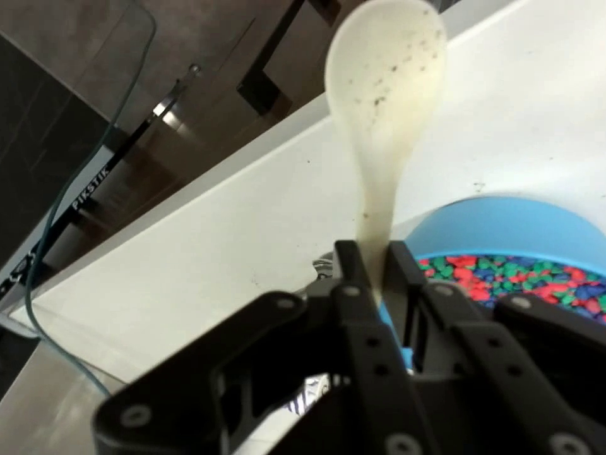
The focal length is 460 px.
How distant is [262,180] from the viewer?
334 mm

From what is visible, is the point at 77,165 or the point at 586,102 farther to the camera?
the point at 77,165

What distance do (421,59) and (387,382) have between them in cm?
10.1

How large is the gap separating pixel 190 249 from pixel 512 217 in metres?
0.297

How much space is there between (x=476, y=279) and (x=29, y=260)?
3.119ft

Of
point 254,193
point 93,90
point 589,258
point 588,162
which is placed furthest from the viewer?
point 93,90

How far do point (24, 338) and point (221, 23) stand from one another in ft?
2.977

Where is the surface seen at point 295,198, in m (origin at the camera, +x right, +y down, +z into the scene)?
(-0.006, -0.021, 0.340)

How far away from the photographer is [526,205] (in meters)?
0.264

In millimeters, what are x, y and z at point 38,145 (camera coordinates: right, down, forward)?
(-1161, -361, 1988)

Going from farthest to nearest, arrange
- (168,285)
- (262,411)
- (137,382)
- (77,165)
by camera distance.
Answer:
(77,165), (168,285), (262,411), (137,382)

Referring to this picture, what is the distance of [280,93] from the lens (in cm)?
42.9

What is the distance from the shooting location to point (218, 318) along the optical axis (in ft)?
1.857

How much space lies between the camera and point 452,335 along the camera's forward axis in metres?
0.104

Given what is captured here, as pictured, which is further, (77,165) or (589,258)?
(77,165)

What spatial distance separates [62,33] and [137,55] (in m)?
0.267

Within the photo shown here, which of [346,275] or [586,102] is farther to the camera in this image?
[586,102]

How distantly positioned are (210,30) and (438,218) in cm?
117.5

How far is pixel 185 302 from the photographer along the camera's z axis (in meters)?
0.558

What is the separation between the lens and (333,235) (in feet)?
1.185

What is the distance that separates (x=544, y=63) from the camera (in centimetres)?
21.1

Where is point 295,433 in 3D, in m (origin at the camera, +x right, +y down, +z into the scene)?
(-0.001, 0.037, 0.083)

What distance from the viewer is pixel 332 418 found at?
0.085 metres
